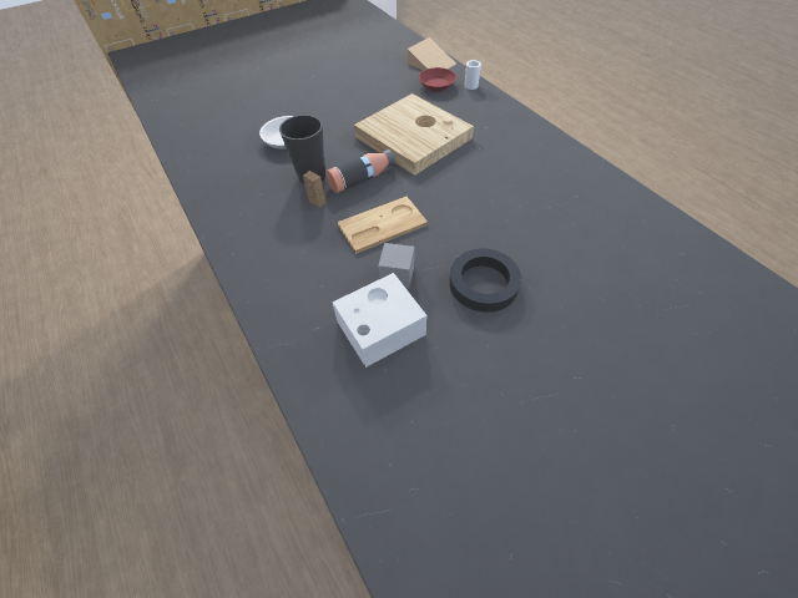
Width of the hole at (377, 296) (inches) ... 1
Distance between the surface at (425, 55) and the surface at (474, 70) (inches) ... 7
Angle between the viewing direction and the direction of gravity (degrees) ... 36
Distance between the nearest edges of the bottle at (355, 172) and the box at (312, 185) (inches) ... 1
